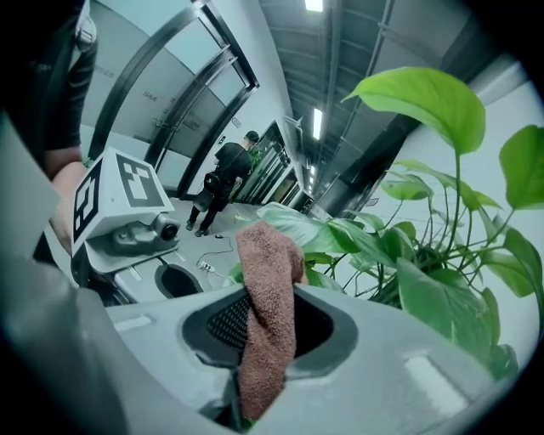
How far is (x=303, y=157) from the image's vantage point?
441.6 cm

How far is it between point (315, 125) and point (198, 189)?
9.964 ft

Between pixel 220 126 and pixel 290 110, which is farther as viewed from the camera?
pixel 290 110

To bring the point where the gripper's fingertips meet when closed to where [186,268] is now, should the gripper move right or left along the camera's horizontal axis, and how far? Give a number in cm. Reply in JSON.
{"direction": "left", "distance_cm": 8.4}

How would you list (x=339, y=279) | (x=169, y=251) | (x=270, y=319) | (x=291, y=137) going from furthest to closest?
(x=291, y=137) → (x=339, y=279) → (x=169, y=251) → (x=270, y=319)

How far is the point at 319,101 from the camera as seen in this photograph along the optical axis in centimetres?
207.0

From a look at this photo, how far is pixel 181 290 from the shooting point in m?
0.107

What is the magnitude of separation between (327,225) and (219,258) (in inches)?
74.91

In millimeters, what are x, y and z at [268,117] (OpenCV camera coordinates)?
(-122, -2310, 2522)

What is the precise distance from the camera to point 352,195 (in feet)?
9.356

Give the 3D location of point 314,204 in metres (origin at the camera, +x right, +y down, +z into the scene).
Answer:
(1.078, -0.353, 3.246)

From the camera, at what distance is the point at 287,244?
3.73 inches

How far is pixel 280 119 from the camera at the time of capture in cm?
286.6

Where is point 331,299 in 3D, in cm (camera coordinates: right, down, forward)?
(3.3, 4.7, 6.3)

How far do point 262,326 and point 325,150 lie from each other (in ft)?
14.860

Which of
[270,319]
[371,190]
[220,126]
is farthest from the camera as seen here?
[220,126]

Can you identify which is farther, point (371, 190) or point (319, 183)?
point (319, 183)

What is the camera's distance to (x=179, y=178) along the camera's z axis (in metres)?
1.944

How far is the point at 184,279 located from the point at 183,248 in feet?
5.921

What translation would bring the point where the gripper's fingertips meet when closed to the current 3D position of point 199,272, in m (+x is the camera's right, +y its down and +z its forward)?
(-0.078, 0.009, 0.023)

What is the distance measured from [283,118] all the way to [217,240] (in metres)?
3.374

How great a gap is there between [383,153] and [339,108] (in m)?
1.234

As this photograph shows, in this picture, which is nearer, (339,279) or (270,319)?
(270,319)

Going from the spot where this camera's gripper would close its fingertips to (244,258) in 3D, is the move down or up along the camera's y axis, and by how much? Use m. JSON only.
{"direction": "up", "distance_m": 0.022}

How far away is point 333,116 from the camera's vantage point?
2.237 meters

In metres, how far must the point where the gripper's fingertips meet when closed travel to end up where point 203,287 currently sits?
0.069

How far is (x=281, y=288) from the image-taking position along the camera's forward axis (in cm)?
7.6
